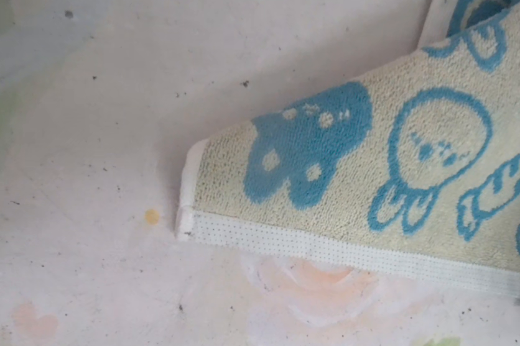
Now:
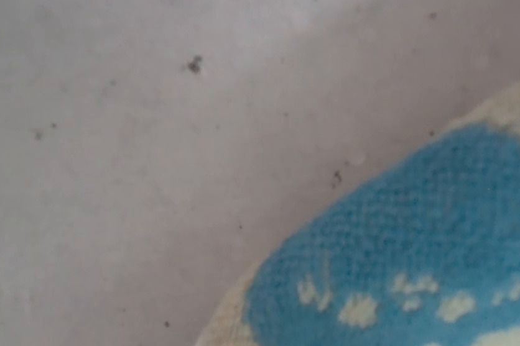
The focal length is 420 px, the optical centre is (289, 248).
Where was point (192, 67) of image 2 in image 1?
[245, 84]
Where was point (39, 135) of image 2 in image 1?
[178, 96]
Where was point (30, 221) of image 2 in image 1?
[166, 131]
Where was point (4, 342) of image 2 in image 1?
[140, 185]
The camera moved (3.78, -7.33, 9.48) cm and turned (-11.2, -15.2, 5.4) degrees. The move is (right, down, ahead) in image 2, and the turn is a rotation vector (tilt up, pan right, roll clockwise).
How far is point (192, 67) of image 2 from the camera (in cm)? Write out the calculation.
Match in image 1: (245, 84)
Lens distortion: small, but non-square pixels can throw off triangulation
Depth ≈ 7.6 cm
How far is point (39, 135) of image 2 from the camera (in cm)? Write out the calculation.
Match in image 1: (178, 96)
Lens distortion: small, but non-square pixels can throw off triangulation
Depth ≈ 7.6 cm
